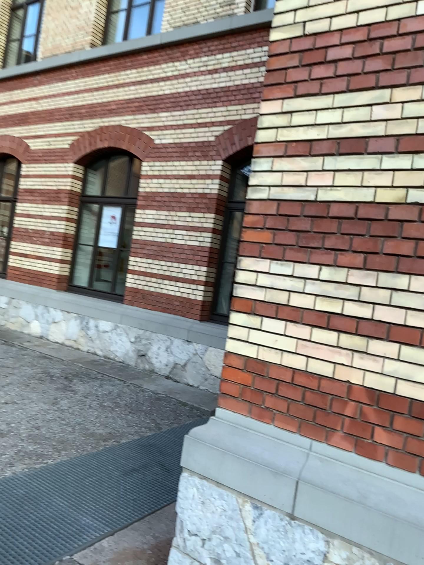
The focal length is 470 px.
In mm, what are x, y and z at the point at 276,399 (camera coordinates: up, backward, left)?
(-570, -2178, -300)

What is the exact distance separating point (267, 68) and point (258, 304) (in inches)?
46.2

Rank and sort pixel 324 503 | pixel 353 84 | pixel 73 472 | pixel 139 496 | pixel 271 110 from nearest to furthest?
pixel 324 503 → pixel 353 84 → pixel 271 110 → pixel 139 496 → pixel 73 472

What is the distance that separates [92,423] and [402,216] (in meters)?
3.82

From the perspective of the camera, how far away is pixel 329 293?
2.07 meters

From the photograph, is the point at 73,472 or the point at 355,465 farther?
the point at 73,472

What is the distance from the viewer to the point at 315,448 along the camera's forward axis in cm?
204

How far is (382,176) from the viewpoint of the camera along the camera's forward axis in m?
1.99

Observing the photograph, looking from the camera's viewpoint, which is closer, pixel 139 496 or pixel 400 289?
pixel 400 289

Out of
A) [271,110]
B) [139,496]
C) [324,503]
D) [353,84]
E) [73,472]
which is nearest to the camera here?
[324,503]

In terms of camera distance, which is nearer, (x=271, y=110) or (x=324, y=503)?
(x=324, y=503)

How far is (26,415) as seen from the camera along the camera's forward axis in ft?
15.0

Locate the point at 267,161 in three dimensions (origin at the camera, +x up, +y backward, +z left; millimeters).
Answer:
(560, -2285, -272)

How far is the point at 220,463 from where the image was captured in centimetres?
219

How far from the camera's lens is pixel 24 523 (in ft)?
9.45

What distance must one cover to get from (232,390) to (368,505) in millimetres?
784

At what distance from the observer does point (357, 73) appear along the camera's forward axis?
2076 mm

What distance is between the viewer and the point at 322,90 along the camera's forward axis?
217 centimetres

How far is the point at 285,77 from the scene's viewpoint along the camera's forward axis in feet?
7.49

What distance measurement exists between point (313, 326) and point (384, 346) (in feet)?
1.02

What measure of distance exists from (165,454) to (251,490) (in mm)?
2358

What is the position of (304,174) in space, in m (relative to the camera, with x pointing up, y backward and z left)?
(0.47, -2.18, -0.43)

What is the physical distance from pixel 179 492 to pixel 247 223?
136cm
